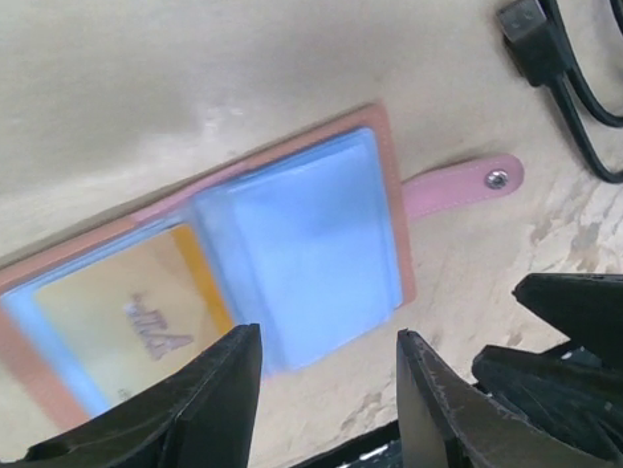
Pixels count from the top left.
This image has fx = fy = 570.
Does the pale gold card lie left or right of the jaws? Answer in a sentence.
In this image, the pale gold card sits on the gripper's left.
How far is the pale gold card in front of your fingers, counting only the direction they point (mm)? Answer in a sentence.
The pale gold card lies ahead of the gripper tips, along the gripper axis, by 39 mm.
